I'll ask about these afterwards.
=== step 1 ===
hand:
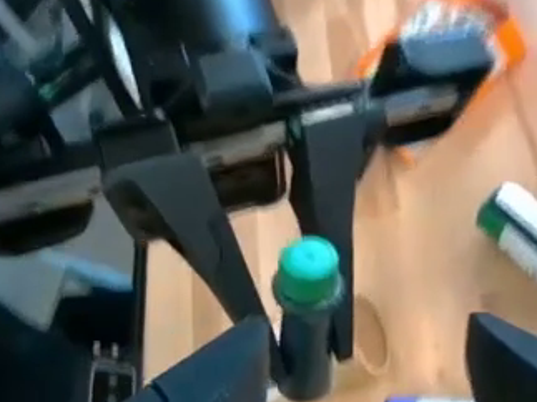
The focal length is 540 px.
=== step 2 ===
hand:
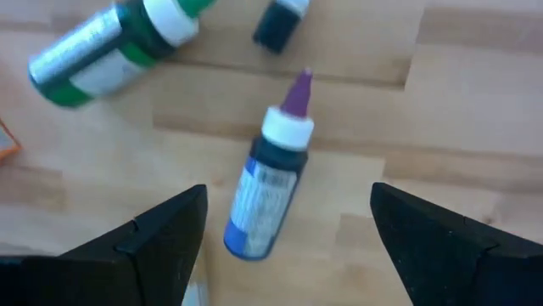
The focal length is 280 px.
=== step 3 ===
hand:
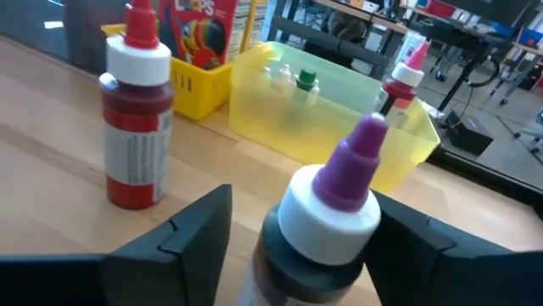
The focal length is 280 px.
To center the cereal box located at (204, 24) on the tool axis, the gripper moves seventy millimetres to the left and seventy-six millimetres up.
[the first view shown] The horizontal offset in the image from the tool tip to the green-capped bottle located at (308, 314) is fifteen millimetres to the left.
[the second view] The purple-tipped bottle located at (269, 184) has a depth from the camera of one hundred fifty-five millimetres.
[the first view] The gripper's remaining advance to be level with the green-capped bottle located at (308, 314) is thirty-three millimetres.
